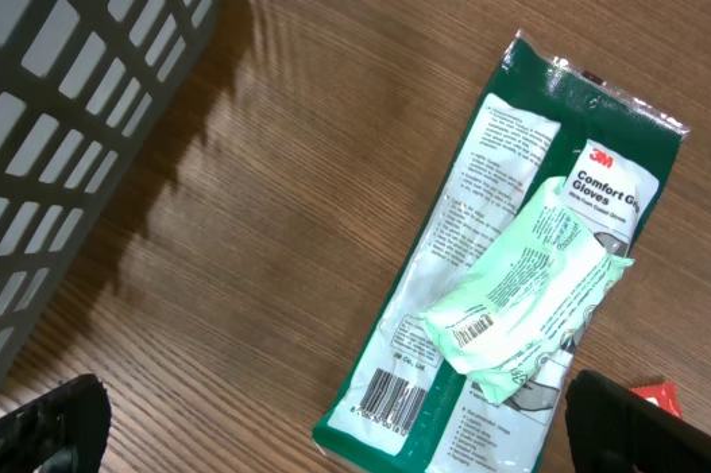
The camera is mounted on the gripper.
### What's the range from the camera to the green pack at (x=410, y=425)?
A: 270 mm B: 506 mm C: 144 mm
A

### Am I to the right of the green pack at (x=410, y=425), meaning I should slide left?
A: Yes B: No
B

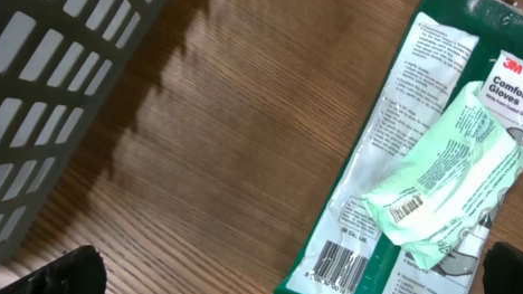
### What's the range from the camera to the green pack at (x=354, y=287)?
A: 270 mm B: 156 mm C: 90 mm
A

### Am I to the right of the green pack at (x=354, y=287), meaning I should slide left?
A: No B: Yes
A

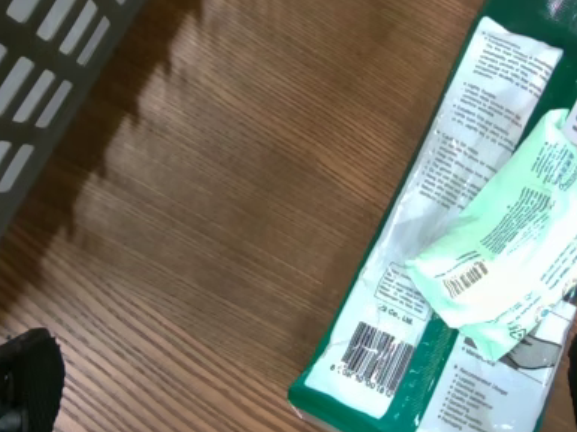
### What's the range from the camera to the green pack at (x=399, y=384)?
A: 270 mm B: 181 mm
A

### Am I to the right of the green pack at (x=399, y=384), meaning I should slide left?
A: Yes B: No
B

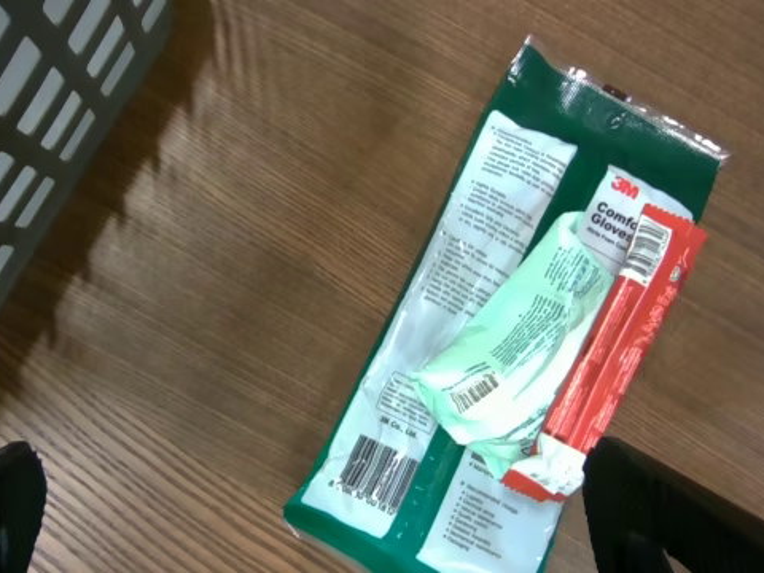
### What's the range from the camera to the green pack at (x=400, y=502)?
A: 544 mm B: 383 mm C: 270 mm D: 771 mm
C

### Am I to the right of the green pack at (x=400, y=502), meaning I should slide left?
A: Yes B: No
B

